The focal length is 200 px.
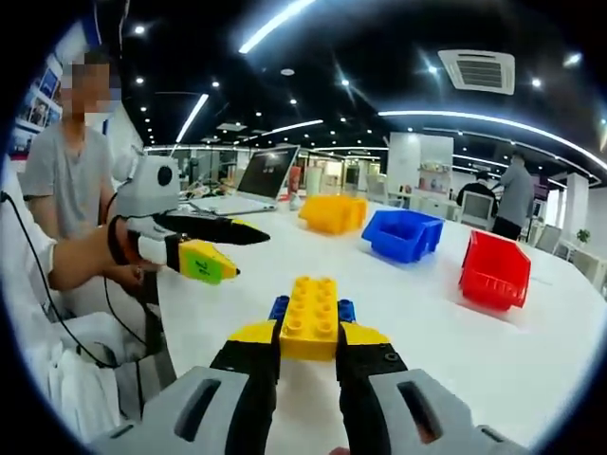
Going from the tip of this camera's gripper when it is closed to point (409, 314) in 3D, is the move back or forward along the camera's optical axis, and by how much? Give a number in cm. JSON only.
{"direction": "forward", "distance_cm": 6.7}

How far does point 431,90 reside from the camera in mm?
2240

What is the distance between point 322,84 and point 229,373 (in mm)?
3914

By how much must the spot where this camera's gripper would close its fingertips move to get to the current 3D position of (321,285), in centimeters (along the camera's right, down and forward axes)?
(-0.2, -1.5, 1.1)

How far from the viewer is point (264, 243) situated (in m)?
0.39

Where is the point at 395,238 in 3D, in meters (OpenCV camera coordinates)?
(0.158, 0.016, 0.337)

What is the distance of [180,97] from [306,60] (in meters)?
2.85

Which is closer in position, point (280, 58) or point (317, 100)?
point (280, 58)

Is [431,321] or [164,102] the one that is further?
[164,102]

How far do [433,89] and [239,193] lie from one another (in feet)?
11.36

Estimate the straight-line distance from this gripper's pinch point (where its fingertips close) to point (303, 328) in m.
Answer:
0.03

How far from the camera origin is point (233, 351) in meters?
0.07

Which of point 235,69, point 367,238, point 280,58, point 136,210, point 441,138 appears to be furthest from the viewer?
point 441,138

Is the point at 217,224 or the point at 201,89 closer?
the point at 217,224

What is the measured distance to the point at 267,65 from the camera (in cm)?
236.1

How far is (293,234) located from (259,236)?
24.3 centimetres

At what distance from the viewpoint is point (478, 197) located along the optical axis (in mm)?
1789

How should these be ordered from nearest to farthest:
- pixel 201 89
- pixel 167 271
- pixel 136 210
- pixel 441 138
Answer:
pixel 136 210, pixel 167 271, pixel 201 89, pixel 441 138

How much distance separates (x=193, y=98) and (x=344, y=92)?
3217 millimetres

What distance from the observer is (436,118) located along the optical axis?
322.5 cm

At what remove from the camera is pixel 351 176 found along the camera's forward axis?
4955 millimetres

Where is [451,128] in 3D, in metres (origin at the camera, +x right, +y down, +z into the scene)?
(3.471, -2.428, 3.413)

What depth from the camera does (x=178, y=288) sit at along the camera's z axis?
0.672ft

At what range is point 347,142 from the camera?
16.262 feet

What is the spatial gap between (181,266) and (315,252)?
25.5 centimetres

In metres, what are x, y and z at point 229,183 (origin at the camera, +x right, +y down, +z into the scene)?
(-0.479, -0.281, 1.137)

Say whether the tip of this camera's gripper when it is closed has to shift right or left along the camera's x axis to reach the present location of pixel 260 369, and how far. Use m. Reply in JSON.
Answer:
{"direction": "left", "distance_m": 0.028}
